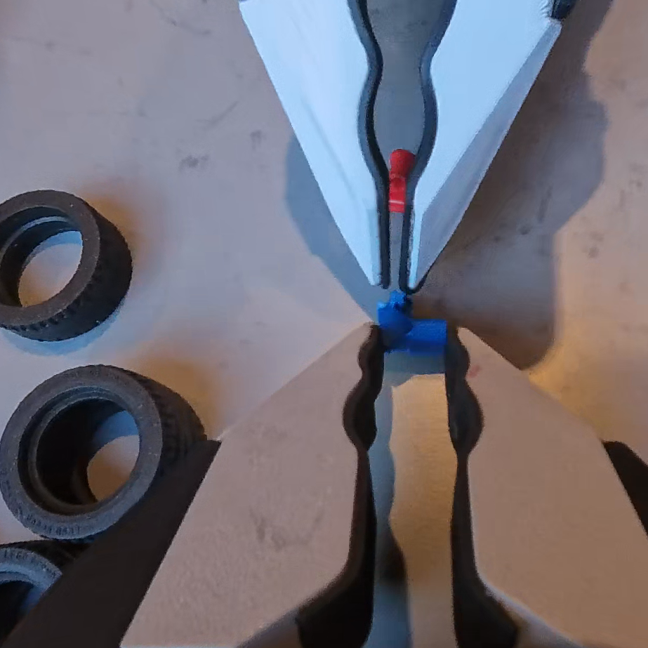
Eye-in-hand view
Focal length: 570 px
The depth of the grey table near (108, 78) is 214 mm.
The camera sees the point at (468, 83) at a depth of 115 mm.
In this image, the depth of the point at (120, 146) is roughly 202 mm.
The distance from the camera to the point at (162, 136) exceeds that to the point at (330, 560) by 128 mm.
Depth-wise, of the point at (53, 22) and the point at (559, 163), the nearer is the point at (559, 163).
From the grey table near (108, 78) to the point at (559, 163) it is 151 mm.
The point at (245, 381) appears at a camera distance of 163 mm.
